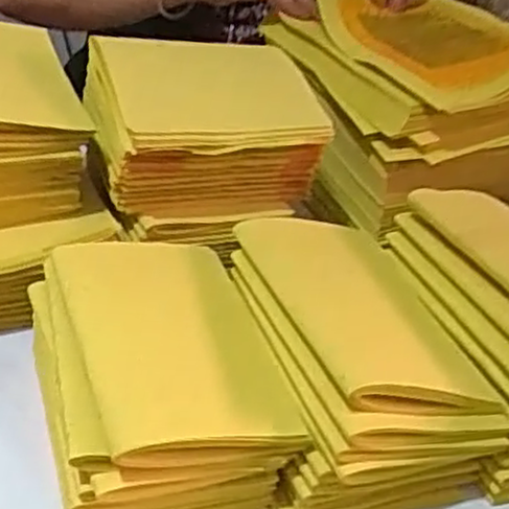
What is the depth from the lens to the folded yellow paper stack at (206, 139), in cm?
60.4
